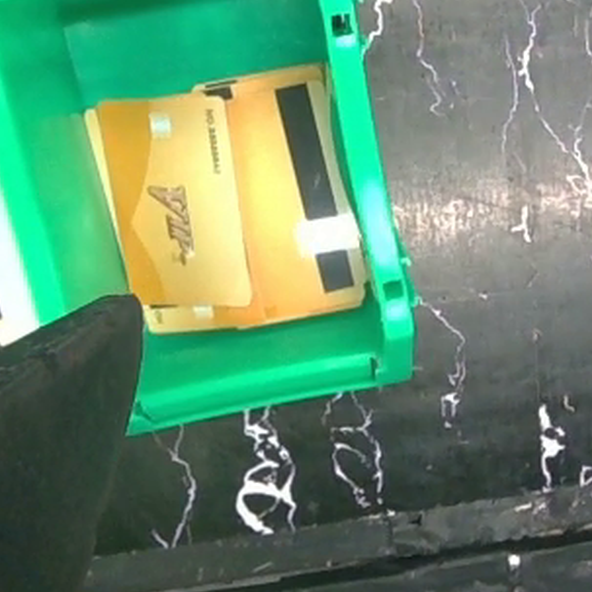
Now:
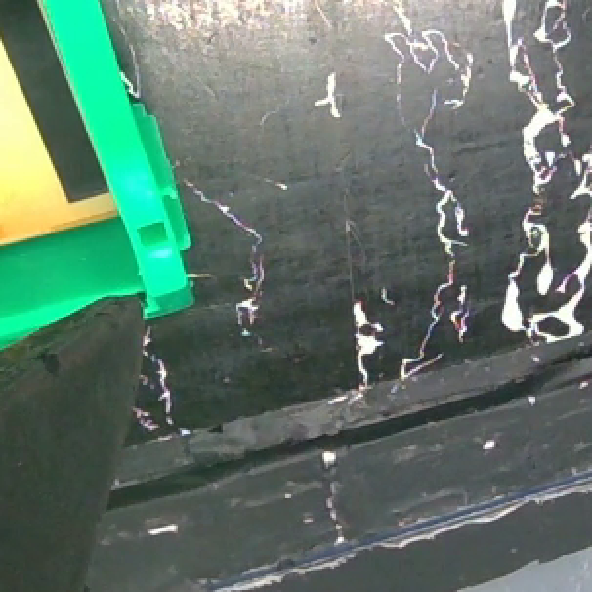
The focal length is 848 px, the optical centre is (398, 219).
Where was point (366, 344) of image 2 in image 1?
[549, 447]
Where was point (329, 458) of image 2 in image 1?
[513, 561]
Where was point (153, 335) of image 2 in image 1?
[374, 417]
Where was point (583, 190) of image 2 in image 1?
out of view
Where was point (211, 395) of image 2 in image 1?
[415, 480]
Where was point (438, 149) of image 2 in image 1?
out of view
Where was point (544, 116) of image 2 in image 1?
out of view
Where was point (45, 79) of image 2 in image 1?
[319, 197]
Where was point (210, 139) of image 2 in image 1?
[429, 254]
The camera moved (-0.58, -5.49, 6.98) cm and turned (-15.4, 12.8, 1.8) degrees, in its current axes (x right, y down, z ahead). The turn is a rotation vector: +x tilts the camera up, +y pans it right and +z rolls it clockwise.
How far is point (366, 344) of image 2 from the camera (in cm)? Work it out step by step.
Same point in image 1: (549, 447)
Lens distortion: small
Corrected for the turn = (549, 447) rotated by (15.4, -12.8, -1.8) degrees = (358, 210)
Shift in y = 210 - 344 = -134 px
Pixels from centre = 210 - 219 = -9 px
Depth = (focal length * move down - pixels from centre * move ahead) / shift = (848 * (-5.49) - (-9) * 6.98) / (-134) = (-4655.52 - (-62.82)) / (-134) = -4592.7 / (-134) = 34.3 cm
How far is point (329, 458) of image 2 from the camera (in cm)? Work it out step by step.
Same point in image 1: (513, 561)
Lens distortion: small
Corrected for the turn = (513, 561) rotated by (15.4, -12.8, -1.8) degrees = (327, 314)
Shift in y = 314 - 458 = -144 px
Pixels from centre = 314 - 219 = 95 px
Depth = (focal length * move down - pixels from centre * move ahead) / shift = (848 * (-5.49) - 95 * 6.98) / (-144) = (-4655.52 - 663.1) / (-144) = -5318.62 / (-144) = 36.9 cm
